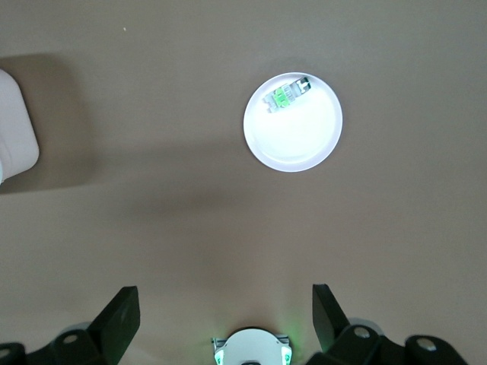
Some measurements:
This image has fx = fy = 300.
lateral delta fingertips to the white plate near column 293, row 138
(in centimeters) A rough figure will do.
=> Approximately 11 cm to the right.
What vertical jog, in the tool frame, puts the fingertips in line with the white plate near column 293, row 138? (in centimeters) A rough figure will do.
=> Go 10 cm up.
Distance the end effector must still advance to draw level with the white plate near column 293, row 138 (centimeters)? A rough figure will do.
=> Looks like 42 cm.
